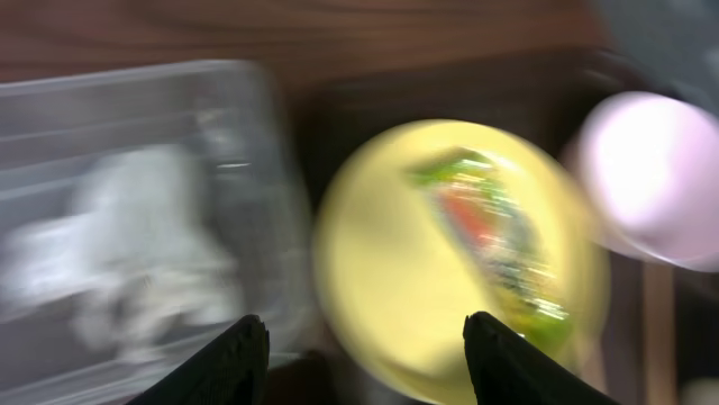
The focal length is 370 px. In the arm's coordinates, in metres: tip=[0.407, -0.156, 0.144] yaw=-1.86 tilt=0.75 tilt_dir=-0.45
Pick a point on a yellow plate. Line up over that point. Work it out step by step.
Yellow plate: at (400, 287)
Spot straight below the gripper: (325, 318)
Gap right in the image ≈ 0.049 m
Gap up in the image ≈ 0.020 m
Image right, in the arm's axes = (cos(yaw), sin(yaw)) = (cos(-1.86), sin(-1.86)) = (-0.285, -0.958)
Image up, in the arm's axes = (-sin(yaw), cos(yaw)) = (0.958, -0.285)
Move = gap right · image right + gap up · image up = 0.049 · (-0.285, -0.958) + 0.020 · (0.958, -0.285) = (0.005, -0.053) m
New position = tip + move = (0.407, -0.156) + (0.005, -0.053) = (0.412, -0.209) m
Distance to move = √(0.005² + (-0.053)²) = 0.053 m
Lined up before the move (within 0.02 m)? 0.053 ≥ 0.02, so no
